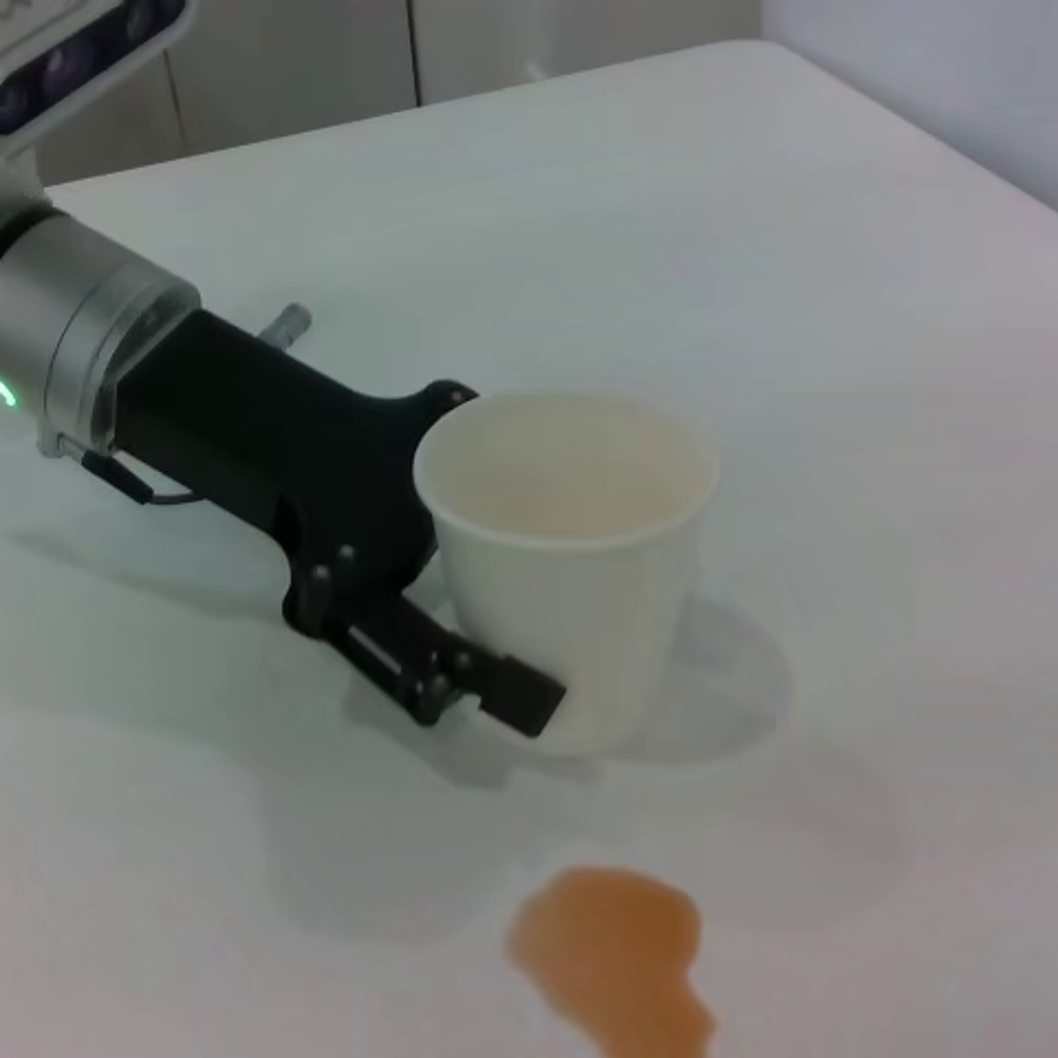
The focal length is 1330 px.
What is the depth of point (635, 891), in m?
0.343
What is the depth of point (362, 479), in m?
0.356
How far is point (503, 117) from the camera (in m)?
0.745
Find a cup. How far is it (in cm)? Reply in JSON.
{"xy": [565, 501], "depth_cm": 37.3}
